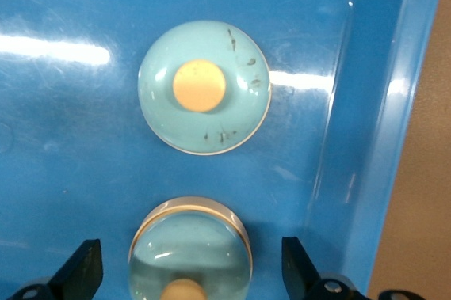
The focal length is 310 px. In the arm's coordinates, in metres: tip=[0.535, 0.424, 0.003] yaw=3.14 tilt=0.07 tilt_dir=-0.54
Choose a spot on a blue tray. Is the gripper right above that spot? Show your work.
Blue tray: pixel (400, 99)
Going straight down, the gripper lands at: (191, 243)
Offset right in the picture ≈ 0.093 m
Offset up in the picture ≈ 0.075 m
Picture right, in the arm's axes = (cos(yaw), sin(yaw)) = (cos(3.14), sin(3.14)) = (-1.000, 0.002)
Picture up, in the arm's axes = (-sin(yaw), cos(yaw)) = (-0.002, -1.000)
Move = offset right × picture right + offset up × picture up = 0.093 × (-1.000, 0.002) + 0.075 × (-0.002, -1.000) = (-0.093, -0.075) m
New position = tip + move = (0.535, 0.424) + (-0.093, -0.075) = (0.442, 0.349) m
Distance to move = √((-0.093)² + (-0.075)²) = 0.119 m
Lined up (within 0.02 m)? 0.119 ≥ 0.02, so no
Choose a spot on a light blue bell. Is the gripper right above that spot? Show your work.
Light blue bell: pixel (204, 88)
Going straight down, the gripper lands at: (191, 243)
Offset right in the picture ≈ 0.011 m
Offset up in the picture ≈ 0.080 m
Picture right, in the arm's axes = (cos(yaw), sin(yaw)) = (cos(3.14), sin(3.14)) = (-1.000, 0.002)
Picture up, in the arm's axes = (-sin(yaw), cos(yaw)) = (-0.002, -1.000)
Move = offset right × picture right + offset up × picture up = 0.011 × (-1.000, 0.002) + 0.080 × (-0.002, -1.000) = (-0.011, -0.080) m
New position = tip + move = (0.535, 0.424) + (-0.011, -0.080) = (0.524, 0.344) m
Distance to move = √((-0.011)² + (-0.080)²) = 0.081 m
Lined up (within 0.02 m)? 0.081 ≥ 0.02, so no
